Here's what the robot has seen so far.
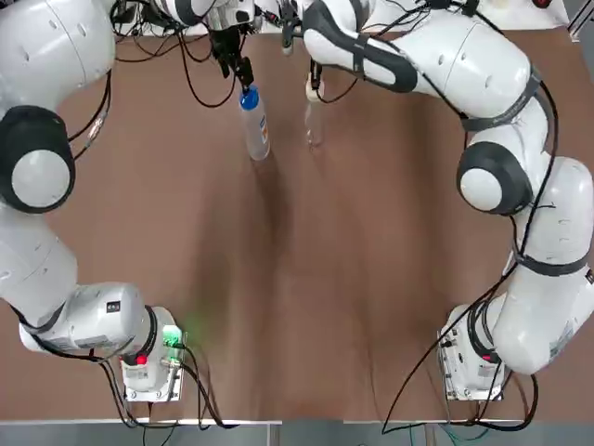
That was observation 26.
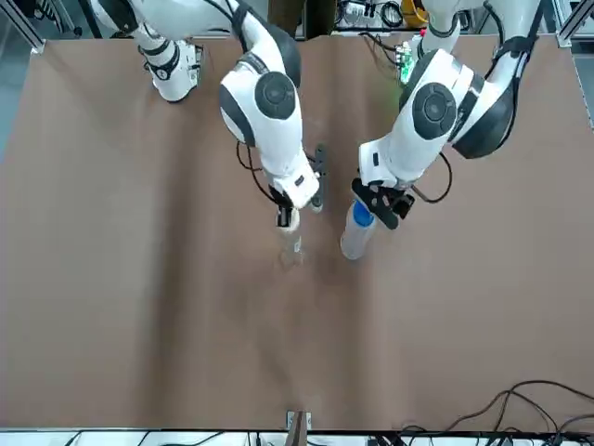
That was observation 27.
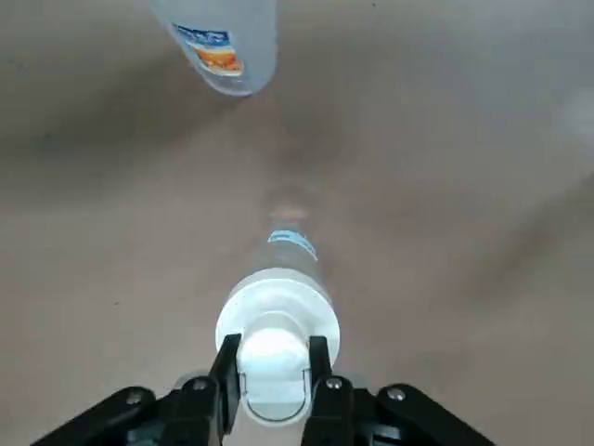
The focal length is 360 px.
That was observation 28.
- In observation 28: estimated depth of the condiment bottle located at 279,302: 0.172 m.
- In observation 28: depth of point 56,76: 0.398 m.
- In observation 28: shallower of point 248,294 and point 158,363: Point 248,294.
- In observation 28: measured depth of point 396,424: 0.094 m.
